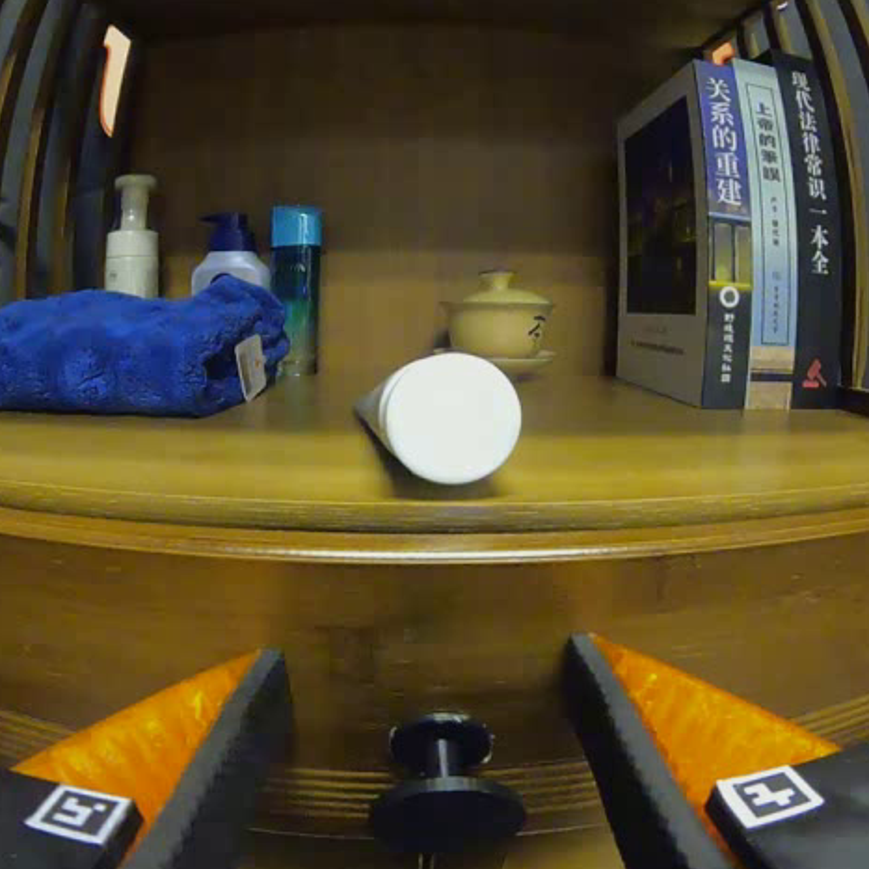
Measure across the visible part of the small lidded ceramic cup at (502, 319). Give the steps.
True size ~ 7.3 cm
Endpoints: (457, 299), (546, 339)
Size in the image = sqrt((546 - 457)**2 + (339 - 299)**2) = 98 px
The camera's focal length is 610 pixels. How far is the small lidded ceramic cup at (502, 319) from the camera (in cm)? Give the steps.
Depth = focal length * true size / size in the image = 610 * 7.3 / 98 = 45.4 cm
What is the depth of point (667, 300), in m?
0.388
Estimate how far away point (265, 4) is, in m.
0.416
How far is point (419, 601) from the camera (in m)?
0.146
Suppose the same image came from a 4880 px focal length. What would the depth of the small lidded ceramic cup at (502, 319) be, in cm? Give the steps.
Depth = focal length * true size / size in the image = 4880 * 7.3 / 98 = 363.5 cm
